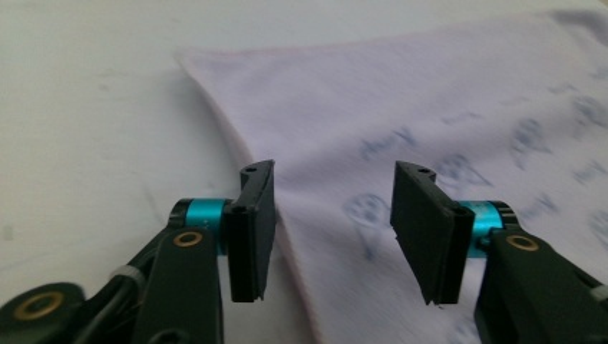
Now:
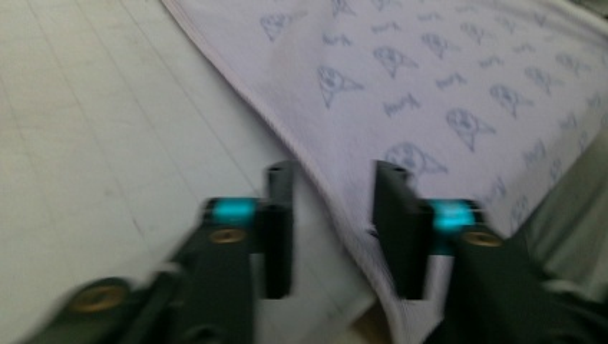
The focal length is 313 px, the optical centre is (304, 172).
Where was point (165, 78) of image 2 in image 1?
out of view
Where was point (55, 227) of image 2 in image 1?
out of view
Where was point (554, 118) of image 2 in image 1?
out of view
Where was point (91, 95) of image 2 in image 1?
out of view
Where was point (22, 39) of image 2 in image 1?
out of view
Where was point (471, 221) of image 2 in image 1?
on the gripper
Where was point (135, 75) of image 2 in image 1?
out of view
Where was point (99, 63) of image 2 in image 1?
out of view
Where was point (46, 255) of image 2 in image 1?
out of view
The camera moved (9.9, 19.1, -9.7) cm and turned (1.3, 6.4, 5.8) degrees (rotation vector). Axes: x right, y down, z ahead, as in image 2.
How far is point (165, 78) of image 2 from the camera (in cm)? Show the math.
Match in image 1: out of view, so can't triangulate
Depth by eye ≈ 14.2 cm
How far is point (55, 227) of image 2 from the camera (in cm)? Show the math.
Match in image 1: out of view, so can't triangulate
Depth by eye ≈ 9.4 cm
